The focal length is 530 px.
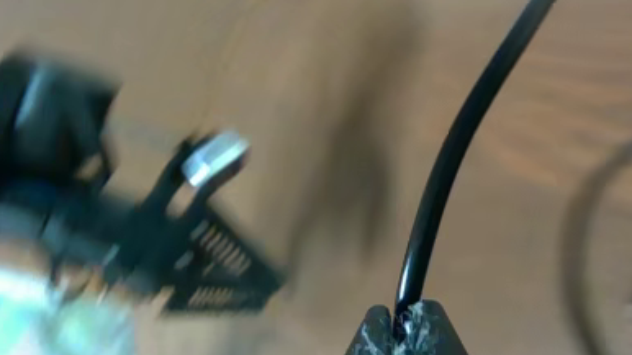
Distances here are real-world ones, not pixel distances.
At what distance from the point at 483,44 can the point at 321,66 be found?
0.266m

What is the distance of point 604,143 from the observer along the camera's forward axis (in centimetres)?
22.8

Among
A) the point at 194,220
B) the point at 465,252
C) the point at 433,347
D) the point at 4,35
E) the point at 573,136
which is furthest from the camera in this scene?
the point at 4,35

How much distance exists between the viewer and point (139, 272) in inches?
13.56

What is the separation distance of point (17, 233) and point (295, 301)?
201mm

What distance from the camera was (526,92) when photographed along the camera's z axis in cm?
28.6

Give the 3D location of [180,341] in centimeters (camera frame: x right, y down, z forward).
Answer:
(-16.0, 19.8, 67.5)

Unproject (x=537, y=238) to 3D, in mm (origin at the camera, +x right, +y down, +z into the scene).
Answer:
(107, 29, 245)

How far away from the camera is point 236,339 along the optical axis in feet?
1.725

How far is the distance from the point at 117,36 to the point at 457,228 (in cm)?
82.4

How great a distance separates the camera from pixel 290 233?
49.9 centimetres

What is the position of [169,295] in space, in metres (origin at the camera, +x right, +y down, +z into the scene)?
(-0.091, 0.074, 0.355)

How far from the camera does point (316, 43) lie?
619 mm

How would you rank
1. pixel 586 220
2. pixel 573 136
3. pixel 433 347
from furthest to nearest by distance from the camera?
pixel 573 136, pixel 586 220, pixel 433 347

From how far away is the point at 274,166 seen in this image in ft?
1.970

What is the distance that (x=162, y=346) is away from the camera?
729mm

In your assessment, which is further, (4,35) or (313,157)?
(4,35)

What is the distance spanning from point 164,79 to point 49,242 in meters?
0.680

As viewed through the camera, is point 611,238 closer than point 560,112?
Yes

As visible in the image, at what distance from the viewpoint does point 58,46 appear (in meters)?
0.930

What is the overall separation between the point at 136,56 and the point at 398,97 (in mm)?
694

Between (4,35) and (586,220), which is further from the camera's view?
(4,35)

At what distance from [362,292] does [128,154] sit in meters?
0.754
